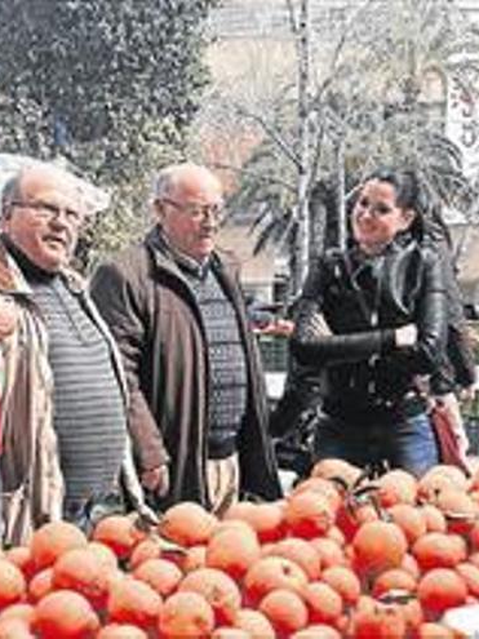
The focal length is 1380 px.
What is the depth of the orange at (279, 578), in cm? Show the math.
Endpoints: (243, 590), (306, 575)
Real size ≈ 8.5 cm
Size in pixels = sqrt((306 - 243)^2 + (590 - 575)^2) = 65 px
Distance from the camera = focal length * real size / size in pixels = 1380 * 8.5 / 65 = 180.5 cm
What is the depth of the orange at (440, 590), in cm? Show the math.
Endpoints: (419, 602), (464, 579)
Real size ≈ 6.8 cm
Size in pixels = sqrt((464 - 419)^2 + (602 - 579)^2) = 51 px
Distance from the camera = focal length * real size / size in pixels = 1380 * 6.8 / 51 = 184.0 cm
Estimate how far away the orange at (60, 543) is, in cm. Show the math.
Endpoints: (32, 560), (81, 531)
Real size ≈ 7.8 cm
Size in pixels = sqrt((81 - 32)^2 + (560 - 531)^2) = 57 px
Distance from the camera = focal length * real size / size in pixels = 1380 * 7.8 / 57 = 188.8 cm
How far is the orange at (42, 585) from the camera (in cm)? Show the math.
Endpoints: (52, 568), (30, 601)
Real size ≈ 5.1 cm
Size in pixels = sqrt((52 - 30)^2 + (601 - 568)^2) = 40 px
Distance from the camera = focal length * real size / size in pixels = 1380 * 5.1 / 40 = 175.9 cm
